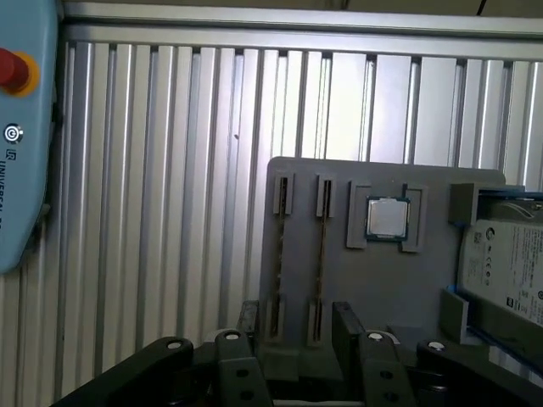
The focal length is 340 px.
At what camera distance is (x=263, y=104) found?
0.993 feet

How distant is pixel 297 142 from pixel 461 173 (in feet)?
0.474

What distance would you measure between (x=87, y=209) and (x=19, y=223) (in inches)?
2.11

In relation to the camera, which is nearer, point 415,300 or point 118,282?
point 415,300

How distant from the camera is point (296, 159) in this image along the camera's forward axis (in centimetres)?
29.6

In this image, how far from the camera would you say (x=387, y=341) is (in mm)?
109

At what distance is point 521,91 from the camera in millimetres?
289

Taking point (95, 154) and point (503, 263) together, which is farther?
point (95, 154)

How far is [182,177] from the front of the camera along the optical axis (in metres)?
0.309

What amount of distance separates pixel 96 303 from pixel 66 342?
5.1cm

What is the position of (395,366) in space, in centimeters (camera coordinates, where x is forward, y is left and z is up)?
(9.0, -3.4, -4.3)

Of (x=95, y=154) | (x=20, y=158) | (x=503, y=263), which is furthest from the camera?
(x=95, y=154)

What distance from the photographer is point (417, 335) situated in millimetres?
289

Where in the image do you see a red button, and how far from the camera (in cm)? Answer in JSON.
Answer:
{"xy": [12, 70], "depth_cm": 25.7}

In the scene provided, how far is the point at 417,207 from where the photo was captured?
0.923ft

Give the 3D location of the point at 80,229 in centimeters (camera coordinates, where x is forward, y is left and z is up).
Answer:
(31.7, 18.3, -2.1)

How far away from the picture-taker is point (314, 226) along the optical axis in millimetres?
296

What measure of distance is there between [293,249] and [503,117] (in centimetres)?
21.9
